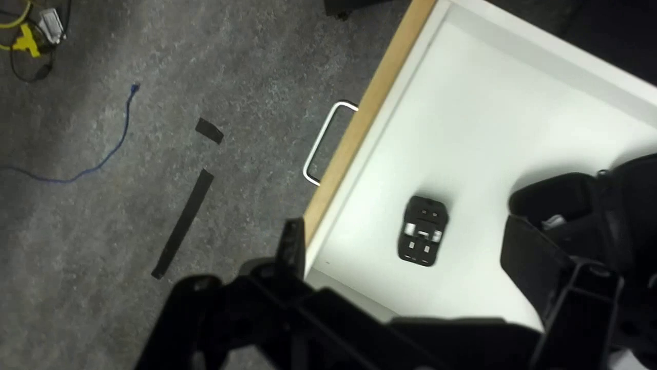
quick one: in the image, would the pulled-out drawer at pixel x=478, y=103 go down or up to get to the unfolded black zip case at pixel x=554, y=195? Format: JSON
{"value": "down"}
is the black travel-adapter block at pixel x=423, y=231 narrow enough for a gripper opening of 8 cm? Format: JSON
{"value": true}
Which lateral direction should the unfolded black zip case at pixel x=554, y=195 be displaced in so that it is horizontally centred in the frame, the camera remaining stationary? Format: JSON
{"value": "left"}
Which horizontal direction does the unfolded black zip case at pixel x=554, y=195 take toward the black travel-adapter block at pixel x=423, y=231 in this image, right or left? Format: JSON
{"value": "left"}
Which vertical direction in the frame gets the pulled-out drawer at pixel x=478, y=103 over to the black travel-adapter block at pixel x=423, y=231? Format: JSON
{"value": "down"}
